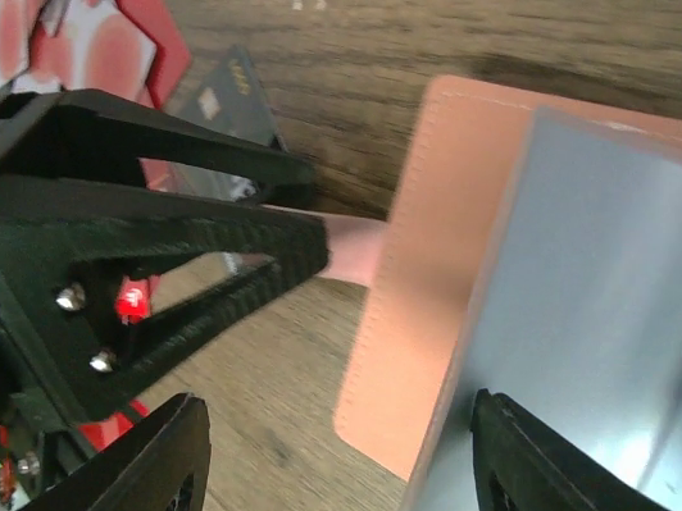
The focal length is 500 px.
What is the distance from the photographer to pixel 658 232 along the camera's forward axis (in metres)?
0.097

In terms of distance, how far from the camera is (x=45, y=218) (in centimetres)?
9.9

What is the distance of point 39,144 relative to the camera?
132mm

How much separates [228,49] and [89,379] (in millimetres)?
133

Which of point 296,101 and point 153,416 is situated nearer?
point 153,416

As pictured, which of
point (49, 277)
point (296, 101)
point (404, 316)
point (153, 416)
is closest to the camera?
point (153, 416)

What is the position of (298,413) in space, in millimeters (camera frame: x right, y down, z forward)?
(-16, 58, 186)

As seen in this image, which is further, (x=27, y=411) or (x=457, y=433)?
(x=27, y=411)

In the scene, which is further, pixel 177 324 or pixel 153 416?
pixel 177 324

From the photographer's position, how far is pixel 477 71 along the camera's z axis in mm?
132

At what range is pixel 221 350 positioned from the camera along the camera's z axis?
21.1 cm

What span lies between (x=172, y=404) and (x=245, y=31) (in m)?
0.148

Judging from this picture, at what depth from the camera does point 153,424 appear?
79mm

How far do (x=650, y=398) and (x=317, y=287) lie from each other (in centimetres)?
10.2

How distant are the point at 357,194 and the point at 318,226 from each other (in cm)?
3.5

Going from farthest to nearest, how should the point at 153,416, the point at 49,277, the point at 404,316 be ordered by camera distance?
the point at 404,316 > the point at 49,277 > the point at 153,416

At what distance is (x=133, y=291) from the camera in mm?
244

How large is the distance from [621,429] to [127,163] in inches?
5.92

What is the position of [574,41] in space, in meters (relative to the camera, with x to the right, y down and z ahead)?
(0.055, -0.050, 0.117)

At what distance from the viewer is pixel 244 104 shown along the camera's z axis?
189 mm

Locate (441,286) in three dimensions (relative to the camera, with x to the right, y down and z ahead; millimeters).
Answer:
(24, 7, 121)

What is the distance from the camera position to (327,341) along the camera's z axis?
0.570ft
